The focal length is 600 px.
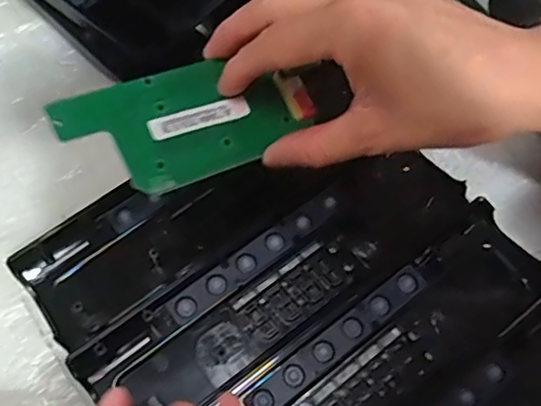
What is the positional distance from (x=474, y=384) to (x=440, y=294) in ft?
0.178

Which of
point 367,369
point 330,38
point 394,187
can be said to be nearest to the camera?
point 330,38

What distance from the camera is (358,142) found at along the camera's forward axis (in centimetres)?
25.6

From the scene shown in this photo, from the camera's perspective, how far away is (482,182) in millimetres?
399

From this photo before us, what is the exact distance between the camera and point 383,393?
0.338 metres

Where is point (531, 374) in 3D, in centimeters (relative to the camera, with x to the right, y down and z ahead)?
(15.1, 9.9, 34.4)

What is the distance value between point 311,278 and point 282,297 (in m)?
0.021

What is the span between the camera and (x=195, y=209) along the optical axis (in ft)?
1.210

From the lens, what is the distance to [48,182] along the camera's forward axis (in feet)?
1.249

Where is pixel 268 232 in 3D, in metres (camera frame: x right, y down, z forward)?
(-0.001, 0.018, 0.370)

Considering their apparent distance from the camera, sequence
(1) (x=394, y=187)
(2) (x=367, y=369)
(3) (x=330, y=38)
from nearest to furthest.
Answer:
1. (3) (x=330, y=38)
2. (2) (x=367, y=369)
3. (1) (x=394, y=187)

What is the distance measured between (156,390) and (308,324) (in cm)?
9.4

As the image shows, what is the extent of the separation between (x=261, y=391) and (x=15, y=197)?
196 millimetres

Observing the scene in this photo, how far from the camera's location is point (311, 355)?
1.125 ft

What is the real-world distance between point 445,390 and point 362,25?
219mm

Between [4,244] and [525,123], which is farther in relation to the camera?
[4,244]

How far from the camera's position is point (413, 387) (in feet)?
1.114

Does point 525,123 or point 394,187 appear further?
point 394,187

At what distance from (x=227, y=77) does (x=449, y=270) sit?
187mm

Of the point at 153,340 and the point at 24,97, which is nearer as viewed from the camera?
the point at 153,340

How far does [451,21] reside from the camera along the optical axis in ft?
0.757

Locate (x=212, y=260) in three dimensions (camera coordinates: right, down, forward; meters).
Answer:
(-0.035, 0.035, 0.362)

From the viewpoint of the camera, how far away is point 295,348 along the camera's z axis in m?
0.344
